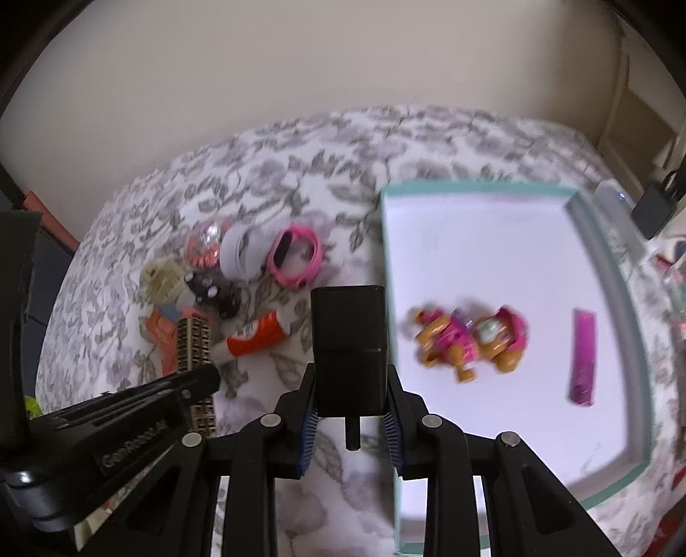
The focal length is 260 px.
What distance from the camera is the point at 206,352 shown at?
157 mm

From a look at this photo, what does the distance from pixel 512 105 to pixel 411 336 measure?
0.471 meters

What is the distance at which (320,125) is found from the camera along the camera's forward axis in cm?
36.0

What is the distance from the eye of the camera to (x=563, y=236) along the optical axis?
19.9 centimetres

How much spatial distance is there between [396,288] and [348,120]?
314mm

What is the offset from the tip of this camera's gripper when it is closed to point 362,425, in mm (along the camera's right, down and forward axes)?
(9, 51, 45)

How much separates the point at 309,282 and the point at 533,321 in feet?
0.642

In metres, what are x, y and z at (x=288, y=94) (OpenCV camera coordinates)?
(-0.108, -0.377, 0.361)

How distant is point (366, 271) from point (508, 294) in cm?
12.3

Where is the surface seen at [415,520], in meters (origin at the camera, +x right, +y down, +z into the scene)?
(0.047, 0.152, 0.133)

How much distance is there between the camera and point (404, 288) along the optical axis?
8.28 inches

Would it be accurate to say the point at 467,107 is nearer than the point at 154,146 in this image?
Yes

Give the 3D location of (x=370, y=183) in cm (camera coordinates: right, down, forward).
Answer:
(2.5, -13.2, 27.4)

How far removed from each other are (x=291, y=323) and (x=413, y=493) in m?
0.165

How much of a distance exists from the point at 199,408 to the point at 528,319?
0.250 metres

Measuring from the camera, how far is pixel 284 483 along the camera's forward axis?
162mm

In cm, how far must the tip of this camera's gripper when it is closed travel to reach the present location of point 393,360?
6.6

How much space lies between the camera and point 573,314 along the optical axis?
16.7 cm

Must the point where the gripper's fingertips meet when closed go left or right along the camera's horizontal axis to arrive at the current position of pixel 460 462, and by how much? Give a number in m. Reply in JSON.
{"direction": "right", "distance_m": 0.029}

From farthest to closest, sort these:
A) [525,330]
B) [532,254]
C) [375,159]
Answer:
[375,159] > [532,254] > [525,330]

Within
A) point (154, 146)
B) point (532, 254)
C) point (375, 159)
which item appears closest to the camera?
point (532, 254)

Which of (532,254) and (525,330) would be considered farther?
(532,254)

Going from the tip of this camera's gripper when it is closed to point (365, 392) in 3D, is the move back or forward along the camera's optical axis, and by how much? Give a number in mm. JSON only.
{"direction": "back", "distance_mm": 36}

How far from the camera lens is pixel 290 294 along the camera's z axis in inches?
9.13

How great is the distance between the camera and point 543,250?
0.198 meters

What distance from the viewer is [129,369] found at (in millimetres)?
235

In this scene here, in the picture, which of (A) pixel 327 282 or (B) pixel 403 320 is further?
(A) pixel 327 282
